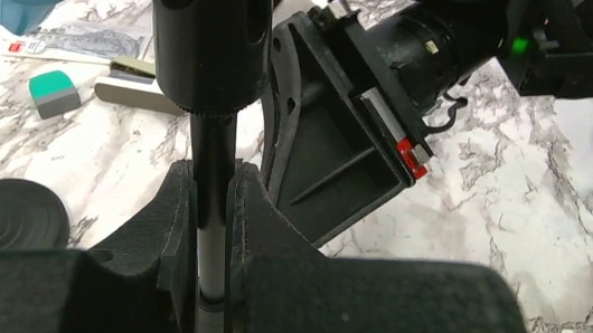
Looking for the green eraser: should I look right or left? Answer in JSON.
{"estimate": "left"}
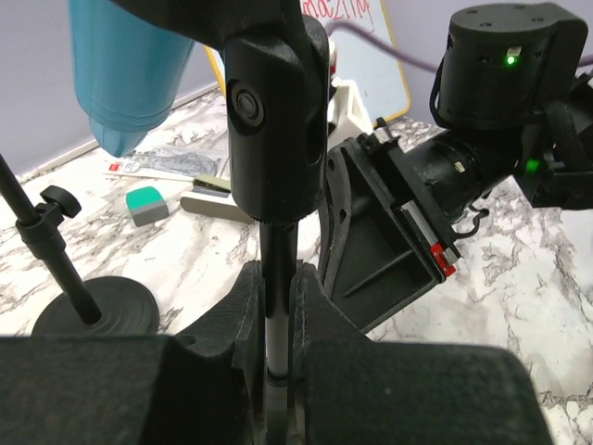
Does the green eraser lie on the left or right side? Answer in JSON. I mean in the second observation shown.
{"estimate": "left"}
